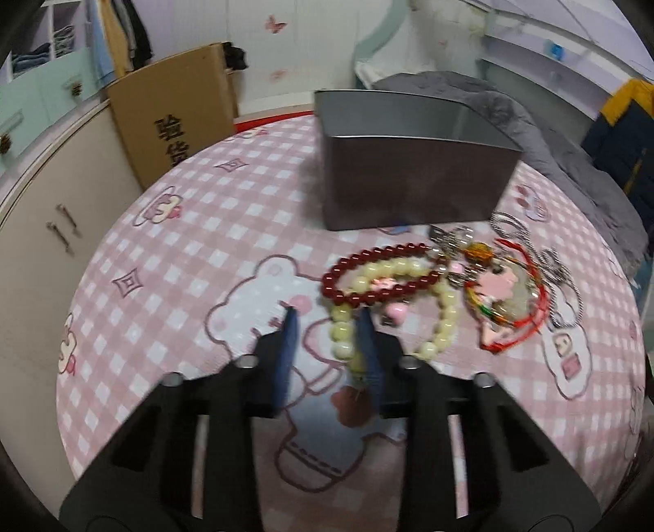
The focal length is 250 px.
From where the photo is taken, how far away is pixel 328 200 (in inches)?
5.89

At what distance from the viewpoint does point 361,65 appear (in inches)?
50.42

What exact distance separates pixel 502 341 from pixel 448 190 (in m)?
0.101

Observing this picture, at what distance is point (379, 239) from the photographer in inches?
6.44

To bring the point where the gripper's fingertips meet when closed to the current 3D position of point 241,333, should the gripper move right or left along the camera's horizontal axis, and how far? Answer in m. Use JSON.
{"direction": "left", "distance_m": 0.046}

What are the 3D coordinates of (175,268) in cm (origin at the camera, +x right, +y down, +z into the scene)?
(-10.3, 1.1, 14.7)

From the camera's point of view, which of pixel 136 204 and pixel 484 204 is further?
pixel 136 204

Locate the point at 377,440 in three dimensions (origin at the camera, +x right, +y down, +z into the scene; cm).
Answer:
(2.2, 8.4, 8.8)

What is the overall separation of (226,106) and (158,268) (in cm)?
89.8

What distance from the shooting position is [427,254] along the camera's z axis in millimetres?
155

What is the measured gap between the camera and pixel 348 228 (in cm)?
16.8

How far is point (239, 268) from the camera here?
0.148m

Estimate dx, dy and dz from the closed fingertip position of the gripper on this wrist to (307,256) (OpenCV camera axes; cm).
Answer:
(-1.3, -3.2, 2.4)

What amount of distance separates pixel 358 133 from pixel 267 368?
0.199 m

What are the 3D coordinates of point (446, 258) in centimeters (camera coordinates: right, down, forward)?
(7.6, 0.4, 15.2)

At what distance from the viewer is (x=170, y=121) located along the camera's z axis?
2.317ft

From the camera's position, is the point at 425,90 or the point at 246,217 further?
the point at 425,90

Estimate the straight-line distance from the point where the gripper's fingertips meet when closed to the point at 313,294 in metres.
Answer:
0.016

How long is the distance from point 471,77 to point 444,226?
1.766m

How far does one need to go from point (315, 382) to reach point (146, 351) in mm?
99

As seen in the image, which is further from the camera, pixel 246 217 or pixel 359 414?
pixel 246 217

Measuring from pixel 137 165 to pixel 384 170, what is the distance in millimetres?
1081

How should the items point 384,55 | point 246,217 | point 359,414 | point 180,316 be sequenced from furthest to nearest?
point 384,55 → point 246,217 → point 180,316 → point 359,414

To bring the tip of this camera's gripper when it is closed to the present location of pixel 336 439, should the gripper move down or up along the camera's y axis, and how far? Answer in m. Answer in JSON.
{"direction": "down", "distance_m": 0.048}

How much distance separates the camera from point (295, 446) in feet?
0.284

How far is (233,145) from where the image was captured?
24.9 centimetres

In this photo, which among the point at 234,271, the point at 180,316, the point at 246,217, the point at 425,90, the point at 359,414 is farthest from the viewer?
the point at 425,90
